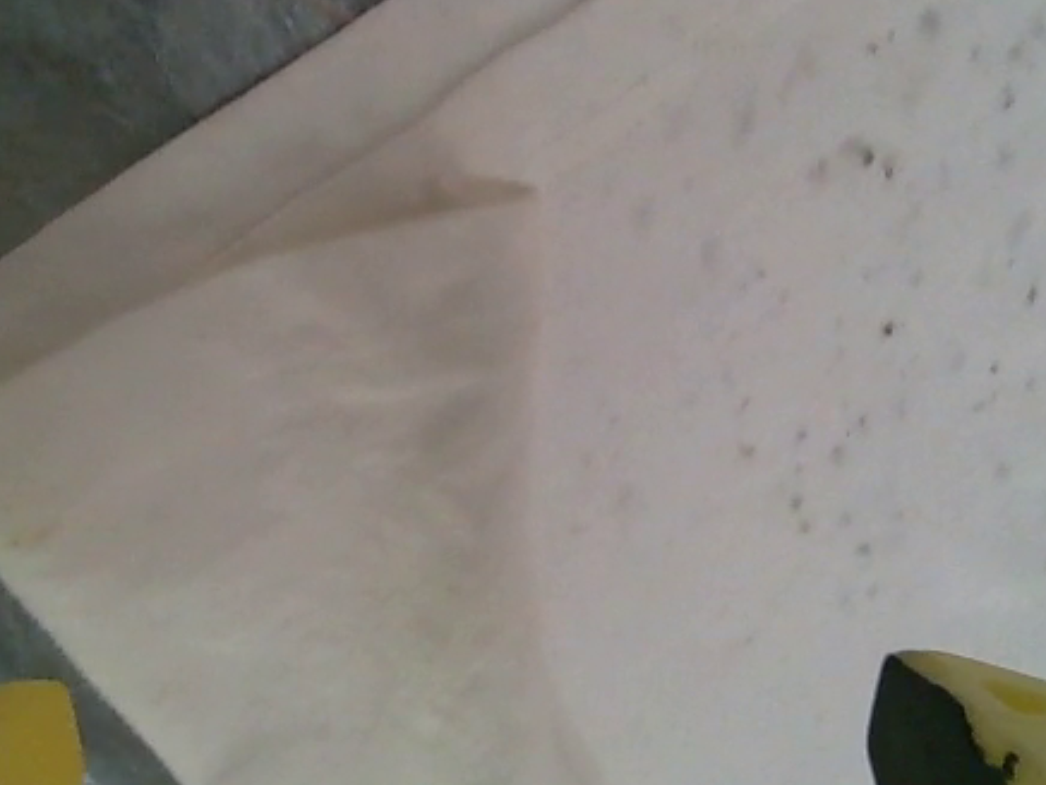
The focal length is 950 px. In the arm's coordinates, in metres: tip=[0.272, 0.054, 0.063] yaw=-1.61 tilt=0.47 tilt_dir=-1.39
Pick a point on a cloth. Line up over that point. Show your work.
Cloth: pixel (488, 483)
Where the gripper would land: (311, 478)
Offset right in the image ~ 0.028 m
Offset up in the image ~ -0.008 m
Image right, in the arm's axes = (cos(yaw), sin(yaw)) = (cos(-1.61), sin(-1.61)) = (-0.039, -0.999)
Image up, in the arm's axes = (-sin(yaw), cos(yaw)) = (0.999, -0.039)
Move = offset right * image right + offset up * image up = 0.028 * (-0.039, -0.999) + (-0.008) * (0.999, -0.039) = (-0.009, -0.028) m
Target = tip + move = (0.272, 0.054) + (-0.009, -0.028) = (0.263, 0.026) m
Distance to move = sqrt((-0.009)**2 + (-0.028)**2) = 0.029 m
Lined up before the move (within 0.02 m)? 0.029 >= 0.02, so no
